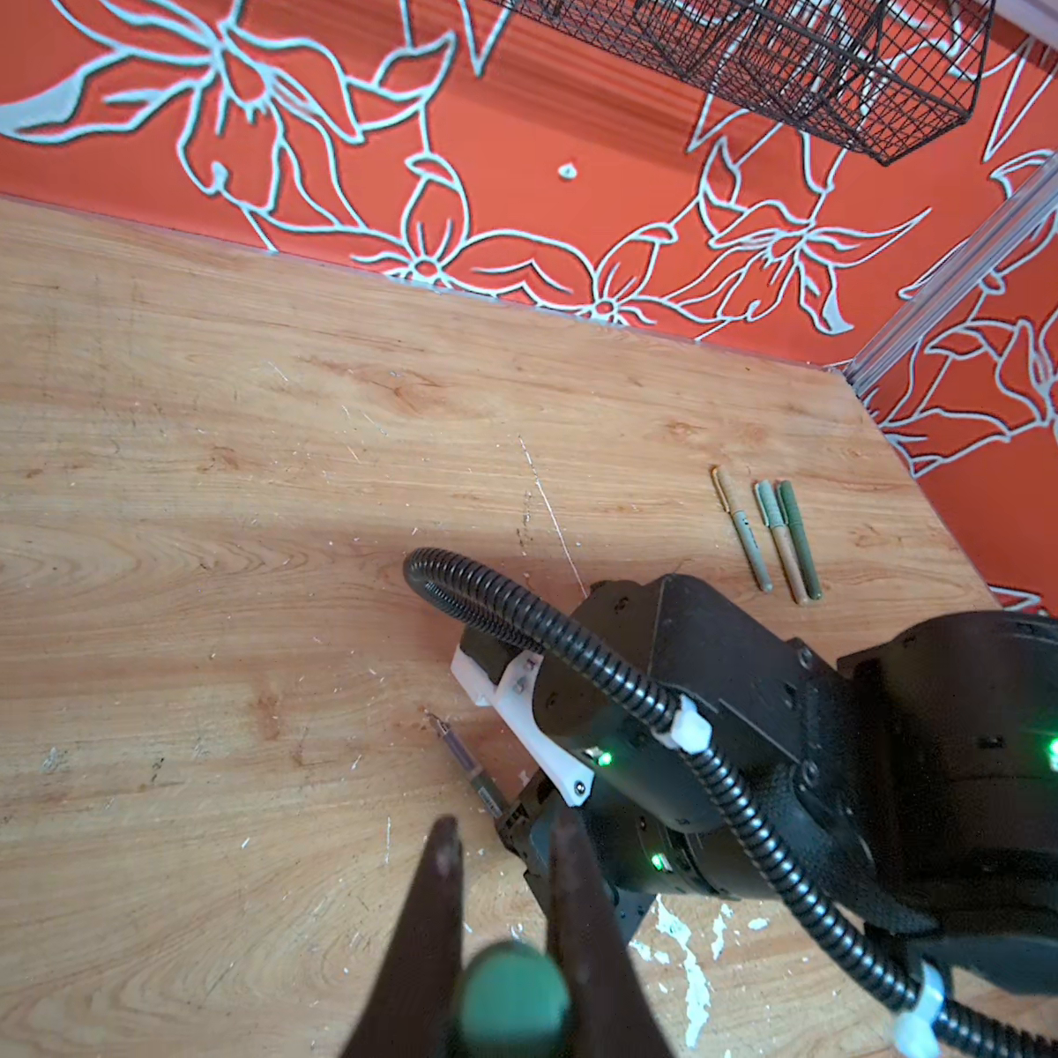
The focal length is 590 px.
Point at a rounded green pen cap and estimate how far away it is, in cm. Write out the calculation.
Location: (511, 994)
Edges: (456, 998), (570, 998)
Size in pixels = 570 - 456 = 114 px
True size ~ 1.2 cm
Distance from the camera = focal length * true size / size in pixels = 590 * 1.2 / 114 = 6.2 cm
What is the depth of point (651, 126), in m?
0.58
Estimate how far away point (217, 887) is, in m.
0.29
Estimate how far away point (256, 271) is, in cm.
55.5
